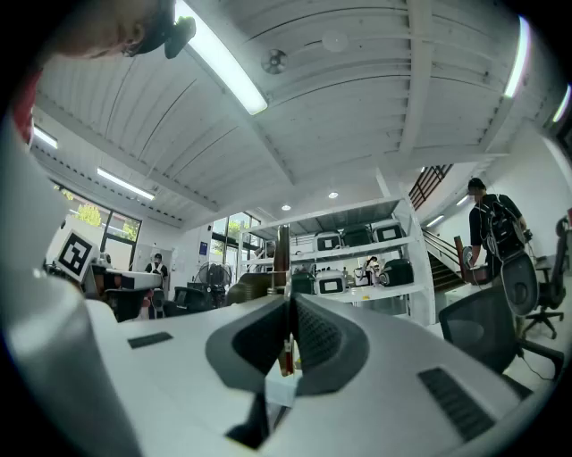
Q1. Measure how far the spot at pixel (177, 178) and the spot at pixel (257, 183) are from each other. Give it in m.
A1. ~1.56 metres

Q2. For this image, is the spot at pixel (376, 240) less than 0.6 metres away from the camera? True or false?
A2. False.

Q3. Estimate the distance that separates the spot at pixel (191, 233) and the spot at pixel (376, 240). Give it in m.
A3. Just about 4.94 metres.

Q4. Please compare the spot at pixel (382, 284) and the spot at pixel (257, 183) and say which is nearer to the camera.
A4. The spot at pixel (382, 284) is nearer the lens.

Q5. How far is the spot at pixel (220, 278) from where the picture was taken in m?
A5. Maybe 4.30 metres.

